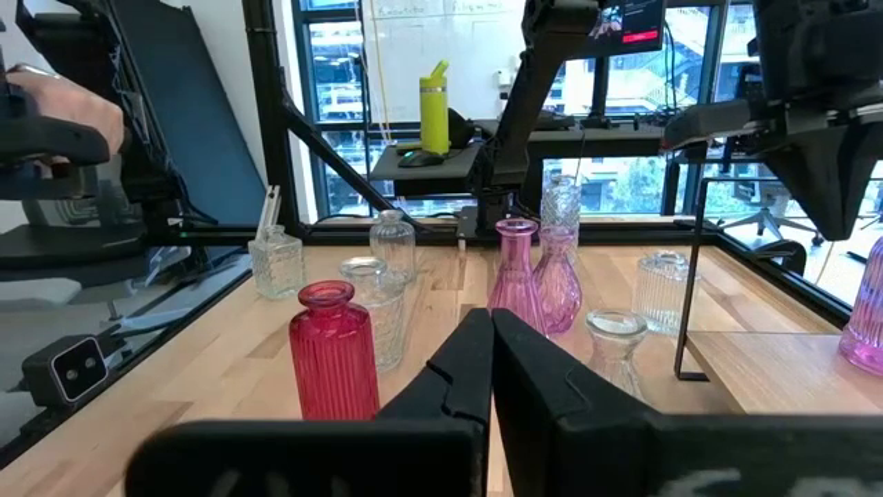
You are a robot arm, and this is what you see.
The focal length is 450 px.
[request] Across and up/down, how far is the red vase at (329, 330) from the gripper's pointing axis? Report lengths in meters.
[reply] The sideways and vertical offset from the gripper's axis to the red vase at (329, 330) is 0.086 m left and 0.086 m down.
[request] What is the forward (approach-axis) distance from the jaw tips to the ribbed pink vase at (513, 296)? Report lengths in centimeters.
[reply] About 25.0 cm along the axis.
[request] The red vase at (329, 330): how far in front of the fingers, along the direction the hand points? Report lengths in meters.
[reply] The red vase at (329, 330): 0.143 m.
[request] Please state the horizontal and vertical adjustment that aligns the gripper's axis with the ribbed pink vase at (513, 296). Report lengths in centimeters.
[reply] The gripper should go 4.2 cm right and 11.6 cm down.
